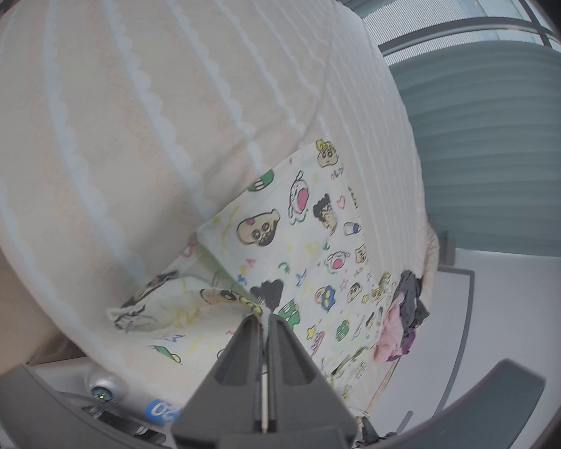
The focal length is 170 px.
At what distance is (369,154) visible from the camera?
38.0 cm

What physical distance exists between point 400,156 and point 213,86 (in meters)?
0.707

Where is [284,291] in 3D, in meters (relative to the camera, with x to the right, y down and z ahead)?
(0.006, 0.080, 0.203)

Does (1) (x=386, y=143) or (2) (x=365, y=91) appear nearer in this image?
(2) (x=365, y=91)

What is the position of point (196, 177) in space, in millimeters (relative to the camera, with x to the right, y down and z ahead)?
(-74, -42, 142)

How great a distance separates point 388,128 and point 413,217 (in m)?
0.454

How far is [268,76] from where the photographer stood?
0.628ft

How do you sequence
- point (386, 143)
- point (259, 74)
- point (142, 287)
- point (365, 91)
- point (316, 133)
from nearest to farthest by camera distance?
point (142, 287) < point (259, 74) < point (316, 133) < point (365, 91) < point (386, 143)

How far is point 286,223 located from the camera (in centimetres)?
20.7

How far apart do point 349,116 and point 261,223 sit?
12.47 inches

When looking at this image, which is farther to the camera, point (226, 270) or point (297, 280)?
point (297, 280)

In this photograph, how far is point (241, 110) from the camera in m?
0.169

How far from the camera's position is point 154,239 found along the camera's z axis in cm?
12.0

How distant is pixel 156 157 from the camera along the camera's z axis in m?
0.118

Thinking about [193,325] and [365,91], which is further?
[365,91]

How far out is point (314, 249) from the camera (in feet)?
0.803

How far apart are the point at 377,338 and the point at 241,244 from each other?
546mm

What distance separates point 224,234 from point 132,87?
0.163 m

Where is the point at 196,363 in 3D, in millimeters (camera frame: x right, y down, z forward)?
(-80, 139, 133)

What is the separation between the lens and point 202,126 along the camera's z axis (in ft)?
0.468

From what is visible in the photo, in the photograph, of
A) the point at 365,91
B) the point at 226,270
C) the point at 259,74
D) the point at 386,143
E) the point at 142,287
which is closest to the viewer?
the point at 142,287

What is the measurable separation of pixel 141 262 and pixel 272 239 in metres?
0.130

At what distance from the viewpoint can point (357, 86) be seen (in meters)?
0.370
